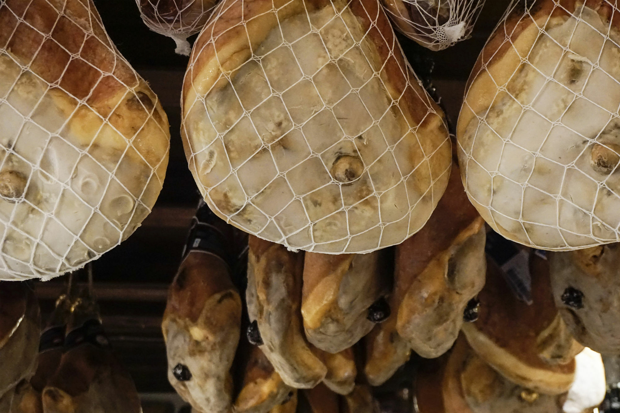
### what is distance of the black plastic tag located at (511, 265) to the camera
1.448 meters

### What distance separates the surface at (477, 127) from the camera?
1.027 meters

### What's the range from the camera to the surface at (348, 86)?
1.000 meters

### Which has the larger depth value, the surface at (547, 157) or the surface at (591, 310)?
the surface at (591, 310)

